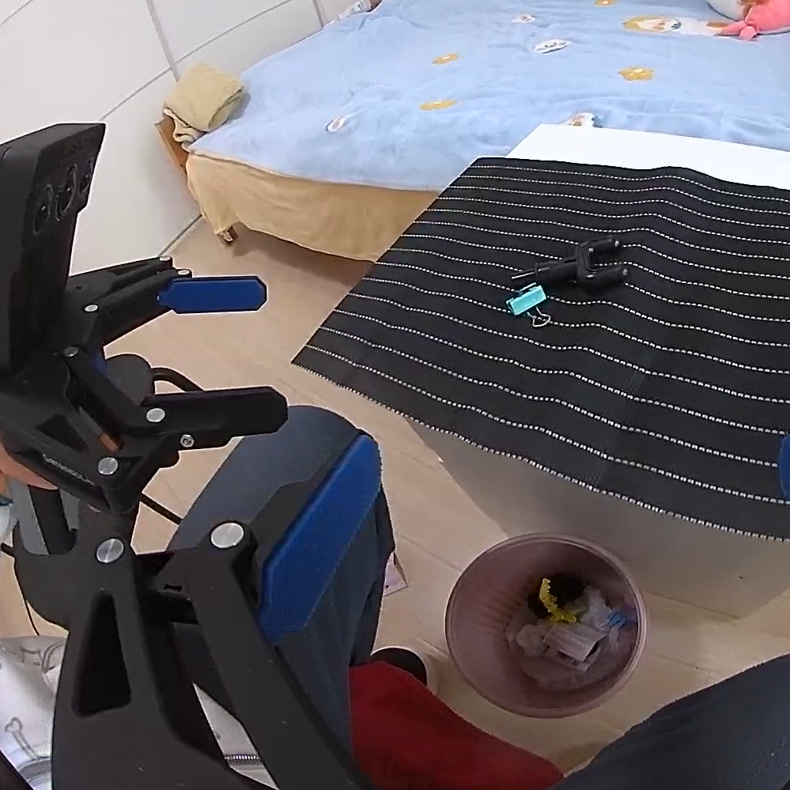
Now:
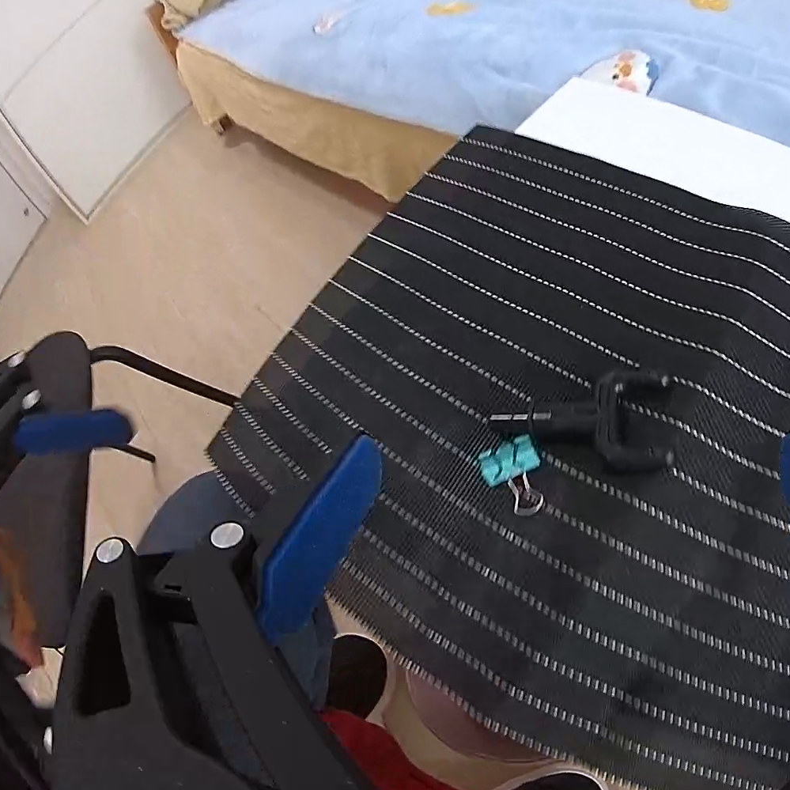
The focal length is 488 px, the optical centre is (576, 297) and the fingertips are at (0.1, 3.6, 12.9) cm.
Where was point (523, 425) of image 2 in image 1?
[532, 277]
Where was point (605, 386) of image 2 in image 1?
[581, 248]
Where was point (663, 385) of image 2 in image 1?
[616, 246]
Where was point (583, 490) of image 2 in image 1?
[575, 308]
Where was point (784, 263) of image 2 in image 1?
[690, 188]
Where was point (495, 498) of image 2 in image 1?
[519, 323]
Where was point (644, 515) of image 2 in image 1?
[616, 310]
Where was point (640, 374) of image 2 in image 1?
[602, 242]
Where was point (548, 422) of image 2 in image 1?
[547, 271]
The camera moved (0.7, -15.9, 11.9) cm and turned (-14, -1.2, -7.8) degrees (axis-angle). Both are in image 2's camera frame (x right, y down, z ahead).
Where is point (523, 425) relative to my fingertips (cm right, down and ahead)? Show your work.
In image 1: (532, 277)
Lens distortion: small
With the camera's turn undone = (532, 277) rotated by (14, 1.2, 7.8) degrees = (552, 149)
Disparity in y = 149 - 425 = -276 px
Pixels from centre = 149 - 297 = -148 px
Depth = (focal length × move down - pixels from centre × move ahead) / disparity = (488 × (-15.9) - (-148) × 11.9) / (-276) = (-7759.2 - (-1761.2)) / (-276) = -5998 / (-276) = 21.7 cm
Right of the camera ≈ -2.4 cm
Down from the camera ≈ 5.9 cm
Offset = (right, down, depth) - fingertips = (-2.4, 5.9, 21.7) - (0.1, 3.6, 12.9) = (-2.5, 2.3, 8.8) cm
Is that point where the fingertips would close? no
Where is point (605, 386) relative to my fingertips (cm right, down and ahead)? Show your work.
In image 1: (581, 248)
Lens distortion: small
With the camera's turn undone = (581, 248) rotated by (14, 1.2, 7.8) degrees = (607, 124)
Disparity in y = 124 - 386 = -262 px
Pixels from centre = 124 - 297 = -173 px
Depth = (focal length × move down - pixels from centre × move ahead) / disparity = (488 × (-15.9) - (-173) × 11.9) / (-262) = (-7759.2 - (-2058.7)) / (-262) = -5700.5 / (-262) = 21.8 cm
Right of the camera = (x - centre x) × depth / focal length = (605 - 576) × 21.8 / 488 = 1.3 cm
Down from the camera = (y - centre y) × depth / focal length = (386 - 297) × 21.8 / 488 = 4.0 cm
Offset = (right, down, depth) - fingertips = (1.3, 4.0, 21.8) - (0.1, 3.6, 12.9) = (1.2, 0.4, 8.9) cm
Is that point where the fingertips would close? no
